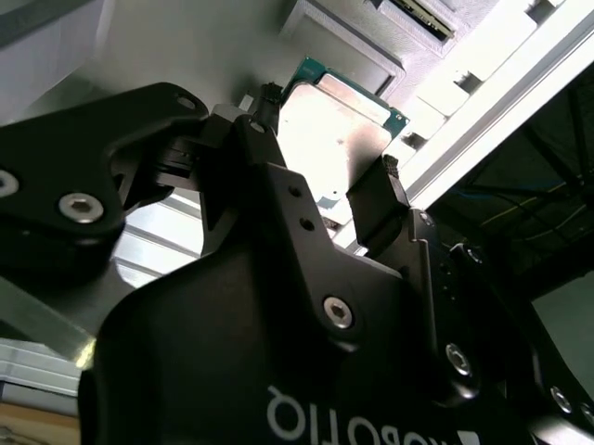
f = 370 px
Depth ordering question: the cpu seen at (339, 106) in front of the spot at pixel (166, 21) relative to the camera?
yes
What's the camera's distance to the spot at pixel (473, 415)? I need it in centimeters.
8 centimeters
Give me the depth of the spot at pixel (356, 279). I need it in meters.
0.09 meters
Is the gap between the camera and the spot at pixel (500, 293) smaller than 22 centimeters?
yes
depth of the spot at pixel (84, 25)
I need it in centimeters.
15 centimeters
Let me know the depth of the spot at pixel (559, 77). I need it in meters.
0.18 meters
